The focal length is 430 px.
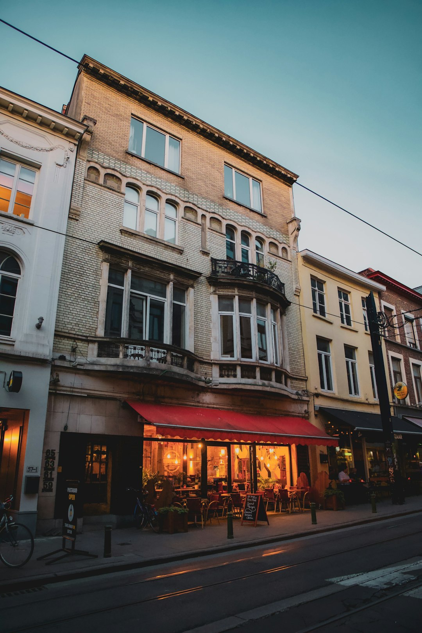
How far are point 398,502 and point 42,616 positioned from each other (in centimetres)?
1715

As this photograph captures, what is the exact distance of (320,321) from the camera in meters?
22.7

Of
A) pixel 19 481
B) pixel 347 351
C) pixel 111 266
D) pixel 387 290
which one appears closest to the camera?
pixel 19 481

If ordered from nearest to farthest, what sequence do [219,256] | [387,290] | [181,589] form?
[181,589] < [219,256] < [387,290]

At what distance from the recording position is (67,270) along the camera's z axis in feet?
46.2

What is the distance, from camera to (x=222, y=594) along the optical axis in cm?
675

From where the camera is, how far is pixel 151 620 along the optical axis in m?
5.73

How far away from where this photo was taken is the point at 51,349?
12781mm

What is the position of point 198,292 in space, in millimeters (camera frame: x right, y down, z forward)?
(-497, -970, 17547)

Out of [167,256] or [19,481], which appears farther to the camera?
[167,256]

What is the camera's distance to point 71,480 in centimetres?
1016

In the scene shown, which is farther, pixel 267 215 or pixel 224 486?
pixel 267 215

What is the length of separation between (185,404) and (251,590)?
885cm

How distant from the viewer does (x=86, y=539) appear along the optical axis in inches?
448

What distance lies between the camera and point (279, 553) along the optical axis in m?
9.78

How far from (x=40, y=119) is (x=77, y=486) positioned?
38.1ft

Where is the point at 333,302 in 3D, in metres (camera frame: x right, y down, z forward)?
(6.77, -0.79, 24.02)

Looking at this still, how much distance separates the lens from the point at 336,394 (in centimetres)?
2206

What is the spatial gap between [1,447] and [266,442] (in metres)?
9.00

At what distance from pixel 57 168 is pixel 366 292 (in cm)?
1950

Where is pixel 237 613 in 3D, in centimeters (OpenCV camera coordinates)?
(36, 404, 591)

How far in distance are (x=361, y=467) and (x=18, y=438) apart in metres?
17.1

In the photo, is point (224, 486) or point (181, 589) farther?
point (224, 486)
